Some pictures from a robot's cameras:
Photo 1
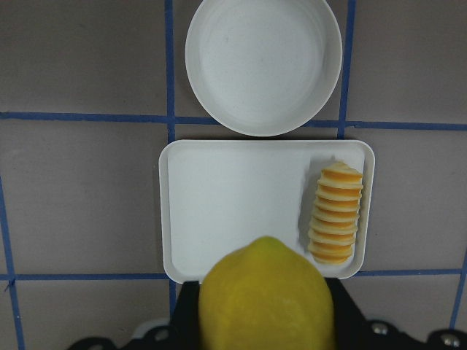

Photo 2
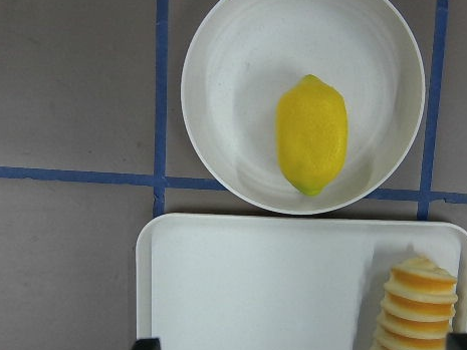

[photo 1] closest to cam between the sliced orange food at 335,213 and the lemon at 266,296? The lemon.
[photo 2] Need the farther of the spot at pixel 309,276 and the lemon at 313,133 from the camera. The spot at pixel 309,276.
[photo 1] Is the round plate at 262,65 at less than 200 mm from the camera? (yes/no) No.
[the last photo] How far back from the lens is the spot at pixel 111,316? Approximately 444 mm.
